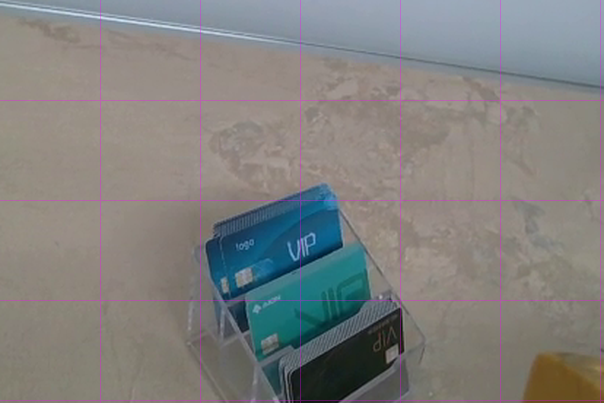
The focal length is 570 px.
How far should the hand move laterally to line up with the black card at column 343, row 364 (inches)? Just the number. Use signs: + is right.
2.2

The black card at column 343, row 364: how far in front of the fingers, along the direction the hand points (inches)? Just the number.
6.1

